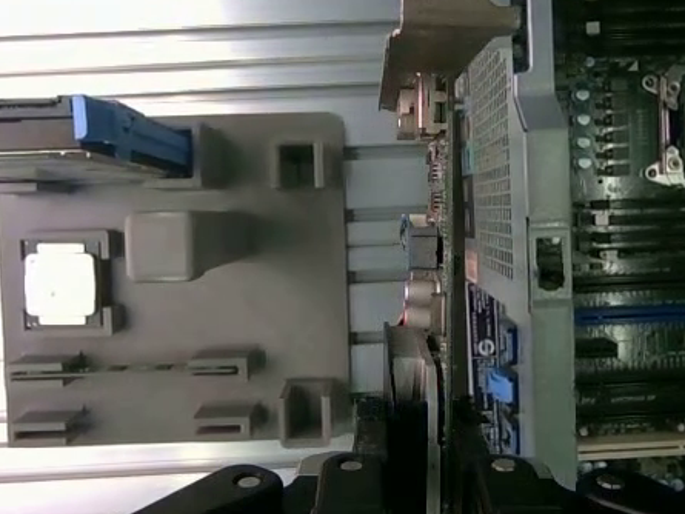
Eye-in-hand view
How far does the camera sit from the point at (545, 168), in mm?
approximately 218 millimetres
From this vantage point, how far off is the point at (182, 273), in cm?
approximately 25.2 centimetres
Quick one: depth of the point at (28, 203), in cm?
approximately 39.3 centimetres
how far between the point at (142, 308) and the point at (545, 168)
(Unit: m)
approximately 0.277 metres
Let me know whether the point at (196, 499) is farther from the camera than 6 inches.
no
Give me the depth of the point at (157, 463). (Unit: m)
approximately 0.410 metres
